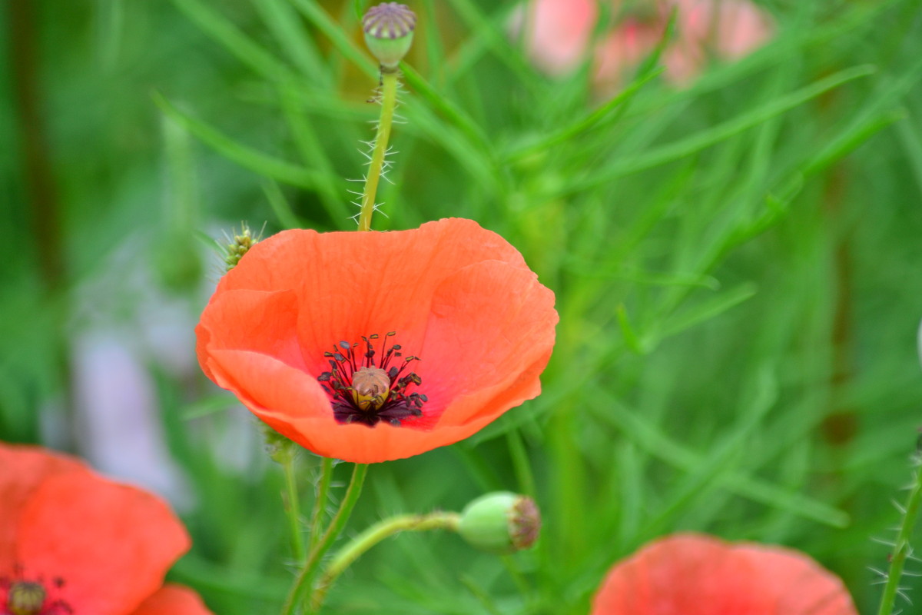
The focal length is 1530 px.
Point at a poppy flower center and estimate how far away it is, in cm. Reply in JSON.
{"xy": [372, 383], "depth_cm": 28.1}
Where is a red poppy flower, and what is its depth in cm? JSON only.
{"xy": [379, 337], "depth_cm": 28.7}
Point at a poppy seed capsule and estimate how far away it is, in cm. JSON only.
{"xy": [501, 523], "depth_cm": 28.0}
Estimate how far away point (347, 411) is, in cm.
29.0
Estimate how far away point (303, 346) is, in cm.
28.0
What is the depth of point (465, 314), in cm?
27.3
